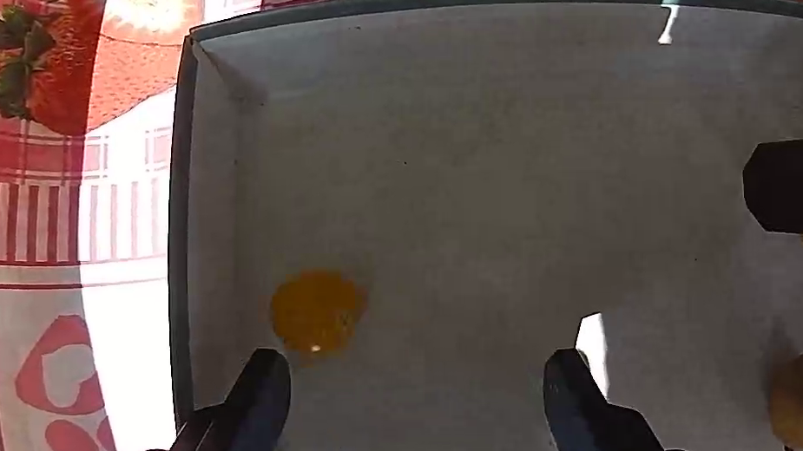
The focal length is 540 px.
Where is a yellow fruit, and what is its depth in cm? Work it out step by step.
Location: (316, 308)
Edges: (270, 312), (361, 312)
Span in the image = 361 - 270 = 91 px
True span ≈ 2.3 cm
Distance = focal length * true span / span in the image = 540 * 2.3 / 91 = 13.6 cm
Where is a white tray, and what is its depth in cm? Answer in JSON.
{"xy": [519, 171], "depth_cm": 14.1}
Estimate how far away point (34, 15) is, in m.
0.136
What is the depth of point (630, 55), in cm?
14.0
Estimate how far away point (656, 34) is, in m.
0.131
